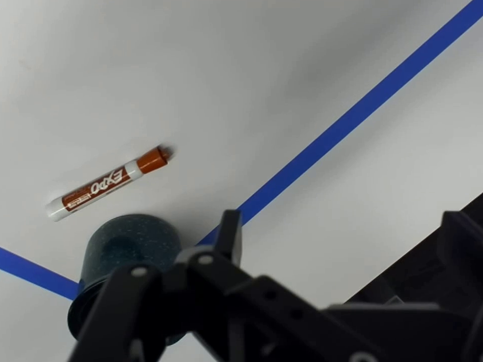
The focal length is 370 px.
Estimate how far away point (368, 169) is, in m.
0.445
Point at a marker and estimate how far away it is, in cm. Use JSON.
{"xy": [89, 192], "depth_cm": 34.2}
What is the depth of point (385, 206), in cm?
48.6
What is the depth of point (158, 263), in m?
0.343
